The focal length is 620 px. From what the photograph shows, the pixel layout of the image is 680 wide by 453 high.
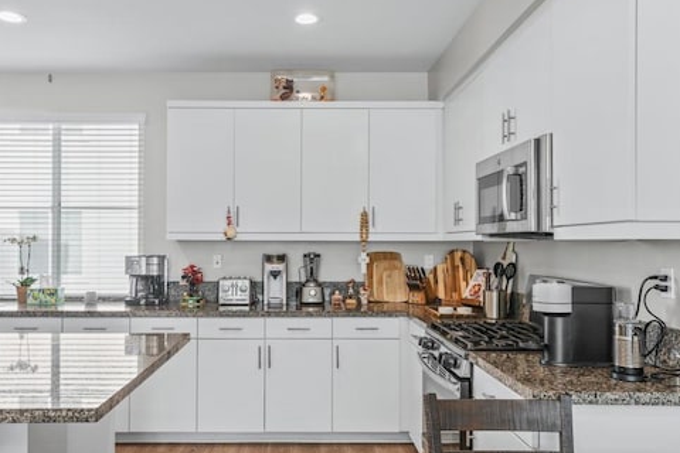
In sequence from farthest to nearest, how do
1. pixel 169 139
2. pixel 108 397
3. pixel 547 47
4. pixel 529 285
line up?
pixel 169 139 → pixel 529 285 → pixel 547 47 → pixel 108 397

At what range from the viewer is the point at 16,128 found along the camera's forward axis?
468cm

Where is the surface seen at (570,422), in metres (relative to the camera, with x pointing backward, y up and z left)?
(-1.49, -0.46, -0.54)

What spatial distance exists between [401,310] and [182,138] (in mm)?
1938

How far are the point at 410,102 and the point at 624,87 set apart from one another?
2605mm

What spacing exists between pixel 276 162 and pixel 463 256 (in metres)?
1.49

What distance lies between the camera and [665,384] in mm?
1950

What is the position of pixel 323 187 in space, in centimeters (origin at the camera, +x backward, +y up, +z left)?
(-441, 28, 12)

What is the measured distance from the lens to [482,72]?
353 centimetres

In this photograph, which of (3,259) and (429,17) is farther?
(3,259)

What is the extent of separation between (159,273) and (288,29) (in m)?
1.91

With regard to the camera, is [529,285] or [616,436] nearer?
[616,436]

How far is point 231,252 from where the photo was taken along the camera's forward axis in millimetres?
4711

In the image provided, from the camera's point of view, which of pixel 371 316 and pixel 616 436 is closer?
pixel 616 436

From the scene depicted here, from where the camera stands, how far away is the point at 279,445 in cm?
407

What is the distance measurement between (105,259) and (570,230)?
3.55m

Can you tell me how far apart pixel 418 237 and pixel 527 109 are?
1.81m

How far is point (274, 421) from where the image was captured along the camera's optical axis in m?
4.04

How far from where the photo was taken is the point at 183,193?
14.2ft

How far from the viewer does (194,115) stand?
4343 millimetres

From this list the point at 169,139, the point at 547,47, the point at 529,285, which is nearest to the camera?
the point at 547,47

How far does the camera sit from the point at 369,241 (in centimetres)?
444

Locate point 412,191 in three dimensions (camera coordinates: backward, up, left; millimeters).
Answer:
(-4453, 246, -515)
